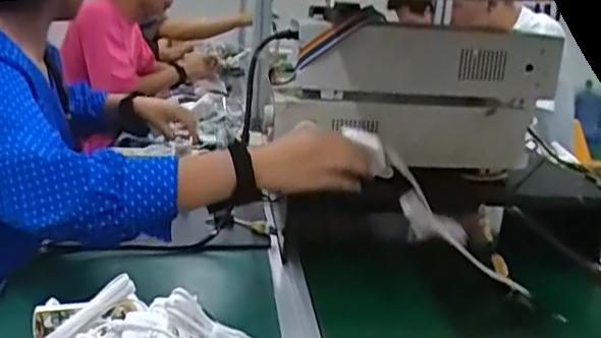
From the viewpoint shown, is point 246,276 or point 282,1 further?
point 282,1

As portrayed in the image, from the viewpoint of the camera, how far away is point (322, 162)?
78.3 cm

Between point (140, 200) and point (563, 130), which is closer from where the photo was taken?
point (140, 200)

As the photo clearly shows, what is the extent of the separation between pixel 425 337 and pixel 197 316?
0.496 meters

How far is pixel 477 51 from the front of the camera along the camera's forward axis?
2.857 feet

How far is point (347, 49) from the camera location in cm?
83.1

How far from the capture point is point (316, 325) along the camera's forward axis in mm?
682

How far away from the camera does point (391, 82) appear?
2.816 feet

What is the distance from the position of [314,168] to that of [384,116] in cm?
16.7

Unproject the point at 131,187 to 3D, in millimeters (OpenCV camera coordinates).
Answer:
(-188, 21, 705)

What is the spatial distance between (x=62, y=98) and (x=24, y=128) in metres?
0.395

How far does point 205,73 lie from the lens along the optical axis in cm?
217.6

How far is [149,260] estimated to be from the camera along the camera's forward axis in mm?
832

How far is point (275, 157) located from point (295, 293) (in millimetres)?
163

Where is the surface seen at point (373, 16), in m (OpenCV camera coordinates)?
(0.099, -0.207, 0.861)

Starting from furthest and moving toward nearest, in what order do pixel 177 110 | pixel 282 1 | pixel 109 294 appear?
pixel 282 1, pixel 177 110, pixel 109 294

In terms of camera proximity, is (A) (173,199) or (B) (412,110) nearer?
(A) (173,199)

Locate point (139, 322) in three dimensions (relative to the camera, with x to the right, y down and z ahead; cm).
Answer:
(-12.0, 11.4, 46.8)

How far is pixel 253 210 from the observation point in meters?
1.014

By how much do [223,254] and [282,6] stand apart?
35.47 inches

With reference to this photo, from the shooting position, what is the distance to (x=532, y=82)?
0.884 m

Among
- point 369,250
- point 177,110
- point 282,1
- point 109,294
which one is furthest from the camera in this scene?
point 282,1
